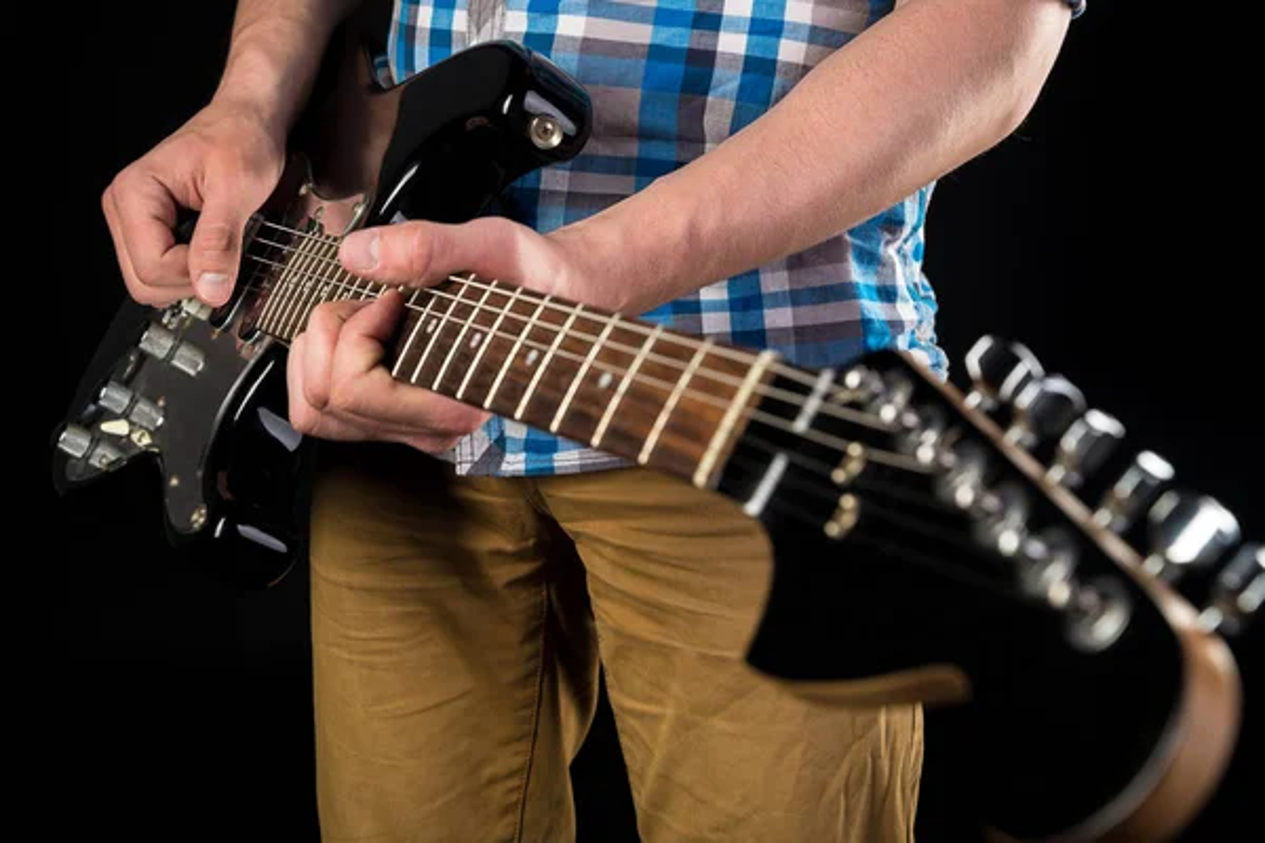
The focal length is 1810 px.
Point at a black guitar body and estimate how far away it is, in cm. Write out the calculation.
Pixel: (230, 363)
Opposite edges: (66, 489), (509, 43)
Size in the image = √((509 - 66)² + (489 - 43)²) = 629 px
Physical size ≈ 29.9 cm
Depth = focal length × physical size / size in the image = 1810 × 29.9 / 629 = 86.0 cm
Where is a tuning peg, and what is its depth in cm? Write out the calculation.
Pixel: (1188, 534)
Opposite edges: (1143, 563), (1228, 511)
Size in the image = √((1228 - 1143)² + (563 - 511)²) = 100 px
Physical size ≈ 2.4 cm
Depth = focal length × physical size / size in the image = 1810 × 2.4 / 100 = 43.4 cm
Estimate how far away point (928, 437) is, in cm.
46.8
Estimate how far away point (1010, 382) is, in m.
0.47
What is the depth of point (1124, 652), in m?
0.43
